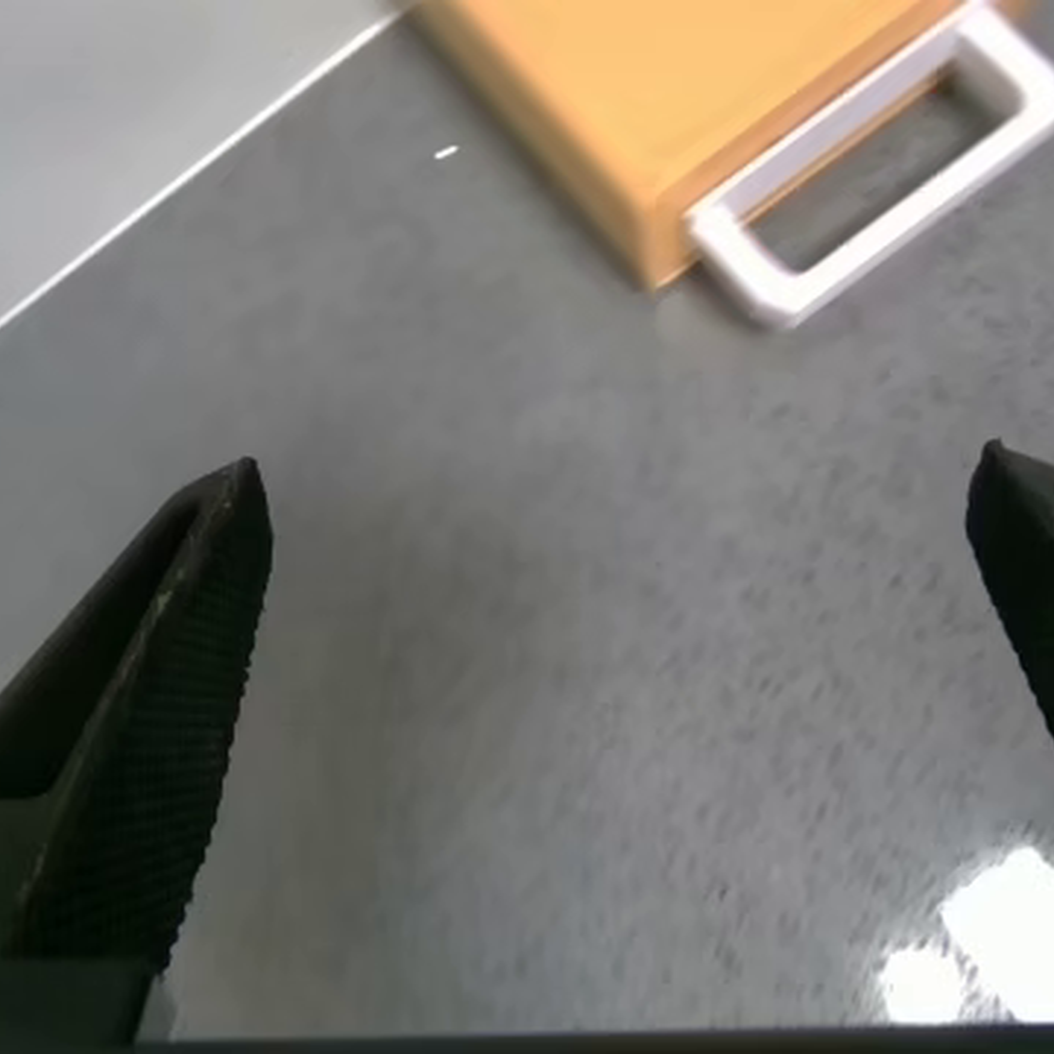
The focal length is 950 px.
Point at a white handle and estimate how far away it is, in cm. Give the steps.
Pixel: (1020, 77)
Edges: (833, 100), (928, 227)
Size in pixels = sqrt((928 - 833)**2 + (227 - 100)**2) = 159 px
Real size ~ 6.2 cm
Distance from the camera = focal length * real size / size in pixels = 950 * 6.2 / 159 = 37.0 cm
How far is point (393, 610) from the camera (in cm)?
41.2
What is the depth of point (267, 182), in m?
0.472
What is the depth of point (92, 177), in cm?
45.2
